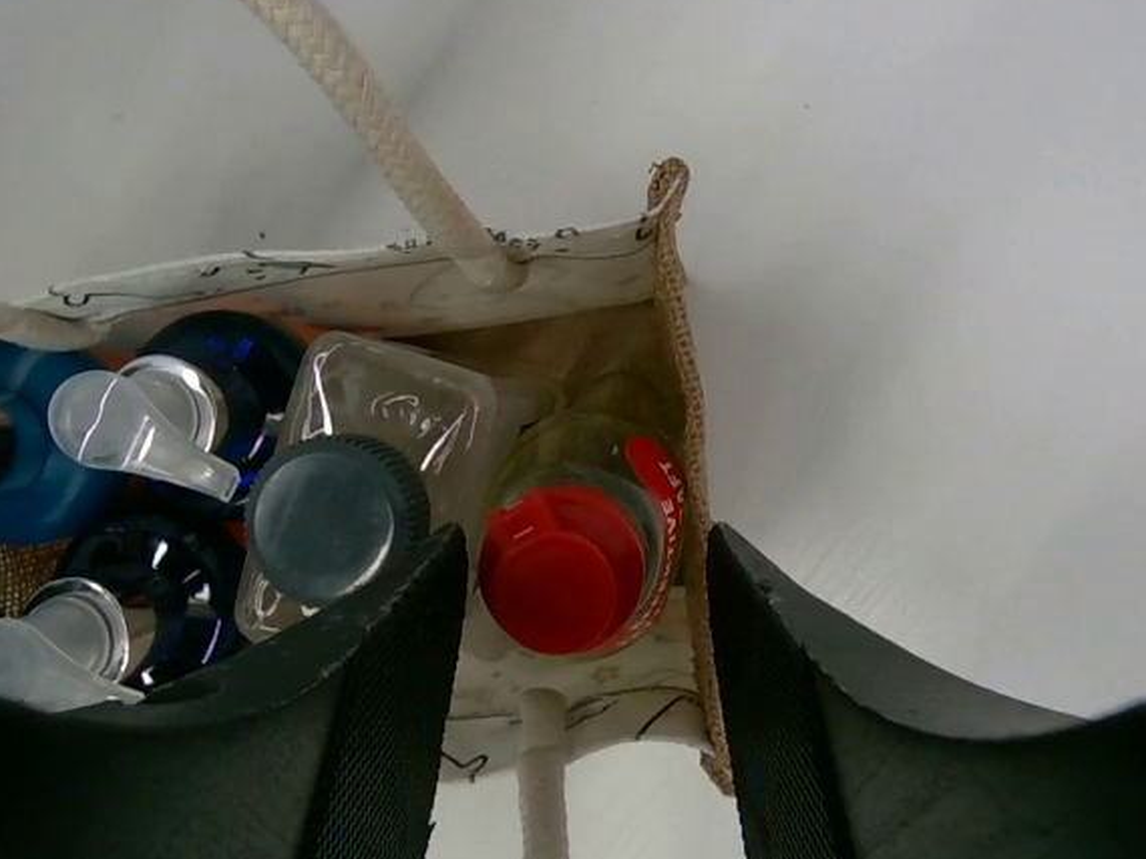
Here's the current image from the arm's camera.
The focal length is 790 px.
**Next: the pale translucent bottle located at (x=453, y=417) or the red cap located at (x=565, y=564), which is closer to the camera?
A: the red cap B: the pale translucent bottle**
A

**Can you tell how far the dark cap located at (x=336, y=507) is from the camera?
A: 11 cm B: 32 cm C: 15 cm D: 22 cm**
C

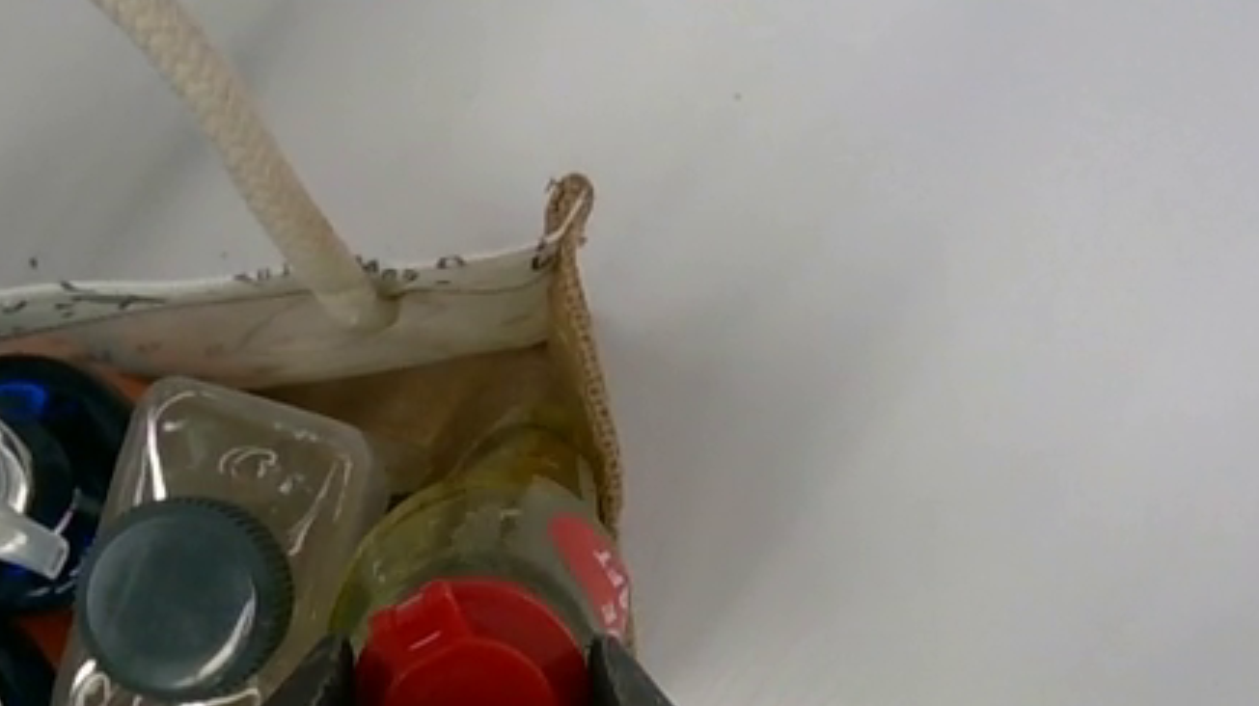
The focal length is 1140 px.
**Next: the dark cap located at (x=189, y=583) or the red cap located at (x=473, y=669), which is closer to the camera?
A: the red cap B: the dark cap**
A

